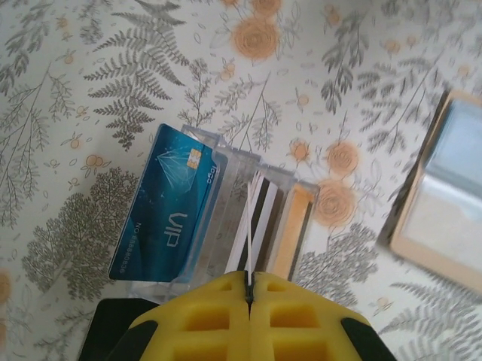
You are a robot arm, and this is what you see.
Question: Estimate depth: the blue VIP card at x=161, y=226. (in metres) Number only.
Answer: 0.165

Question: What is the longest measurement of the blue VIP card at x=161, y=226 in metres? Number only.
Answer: 0.084

